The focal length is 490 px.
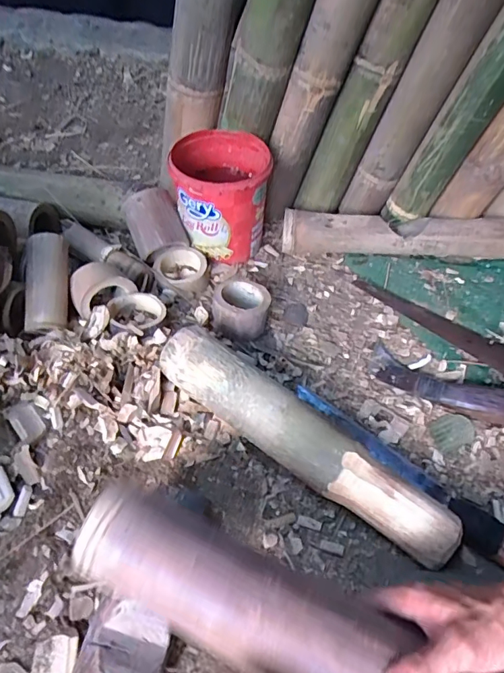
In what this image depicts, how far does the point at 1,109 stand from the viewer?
101.4cm

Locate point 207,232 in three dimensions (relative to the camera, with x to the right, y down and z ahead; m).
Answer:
(-0.065, -0.152, 0.708)

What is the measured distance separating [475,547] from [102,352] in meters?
0.465

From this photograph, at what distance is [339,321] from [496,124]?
14.21 inches

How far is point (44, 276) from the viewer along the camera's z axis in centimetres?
61.5

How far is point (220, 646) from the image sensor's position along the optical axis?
356 millimetres

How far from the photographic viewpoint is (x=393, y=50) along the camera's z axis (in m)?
0.647

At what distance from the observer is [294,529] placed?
0.517 meters

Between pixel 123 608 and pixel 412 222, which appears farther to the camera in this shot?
pixel 412 222

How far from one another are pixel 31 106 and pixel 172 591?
1031 millimetres

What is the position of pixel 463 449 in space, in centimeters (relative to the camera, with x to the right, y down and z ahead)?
(25.6, 13.6, 58.7)

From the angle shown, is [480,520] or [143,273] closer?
[480,520]

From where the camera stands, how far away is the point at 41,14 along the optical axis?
1194 millimetres

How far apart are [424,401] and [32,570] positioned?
481 millimetres

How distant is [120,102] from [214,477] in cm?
88.5

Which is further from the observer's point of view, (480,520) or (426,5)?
(426,5)

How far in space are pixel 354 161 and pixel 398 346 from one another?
304 mm

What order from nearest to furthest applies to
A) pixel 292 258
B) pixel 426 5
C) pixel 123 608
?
pixel 123 608 → pixel 426 5 → pixel 292 258

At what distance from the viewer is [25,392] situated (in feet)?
1.815

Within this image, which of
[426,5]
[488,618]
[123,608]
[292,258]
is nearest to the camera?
[488,618]

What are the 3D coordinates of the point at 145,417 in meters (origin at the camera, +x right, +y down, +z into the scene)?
(-0.124, 0.095, 0.567)

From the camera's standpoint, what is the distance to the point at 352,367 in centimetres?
65.8

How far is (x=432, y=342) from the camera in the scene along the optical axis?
684mm
